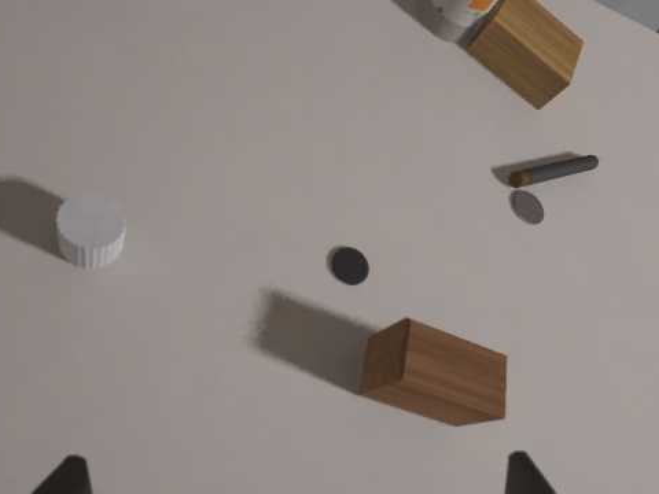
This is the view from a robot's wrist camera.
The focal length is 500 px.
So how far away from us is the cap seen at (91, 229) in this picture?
about 18.0 centimetres
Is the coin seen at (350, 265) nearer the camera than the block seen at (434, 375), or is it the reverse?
the block
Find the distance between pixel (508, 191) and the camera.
about 31.3 centimetres
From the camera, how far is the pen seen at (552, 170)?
about 32.3 centimetres
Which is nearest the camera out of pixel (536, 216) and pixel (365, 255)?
pixel (365, 255)
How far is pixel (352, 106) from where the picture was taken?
about 28.7 centimetres
